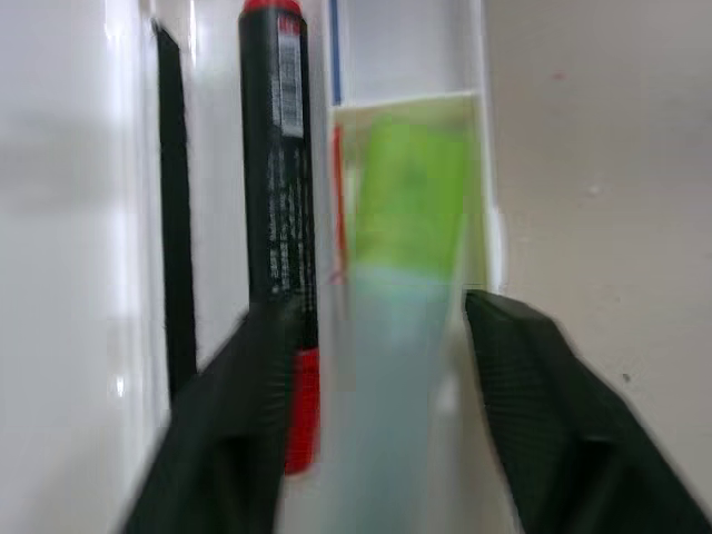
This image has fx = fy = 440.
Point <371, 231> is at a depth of 113 millimeters.
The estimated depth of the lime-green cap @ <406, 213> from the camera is 111 millimeters.
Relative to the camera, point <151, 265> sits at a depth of 113 millimeters.
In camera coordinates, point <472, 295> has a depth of 98 millimeters.
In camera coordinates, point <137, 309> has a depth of 113 millimeters.
